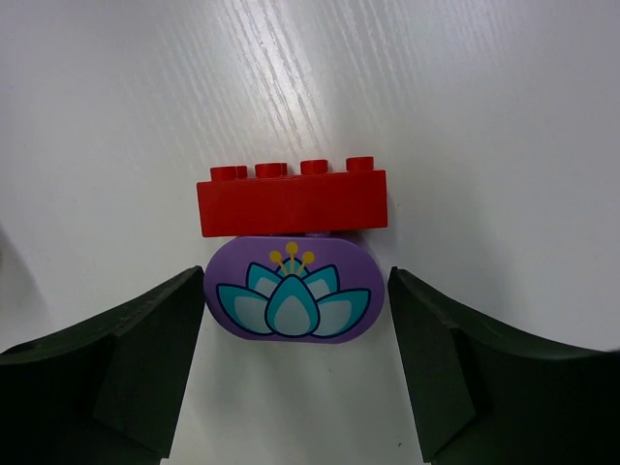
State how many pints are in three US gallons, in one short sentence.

There are 24 US pints in three US gallons.

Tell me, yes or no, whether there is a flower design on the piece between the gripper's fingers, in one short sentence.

Yes, there is a flower design on it.

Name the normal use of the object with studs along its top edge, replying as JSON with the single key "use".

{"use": "connecting with other toy bricks to build things"}

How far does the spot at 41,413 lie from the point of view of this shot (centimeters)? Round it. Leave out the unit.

6

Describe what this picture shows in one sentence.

Two black gripper fingers are on either side of a rounded purple block decorated with a blue and white flower, which sits against a red toy brick on a white surface.

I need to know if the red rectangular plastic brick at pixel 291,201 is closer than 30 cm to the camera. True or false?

True

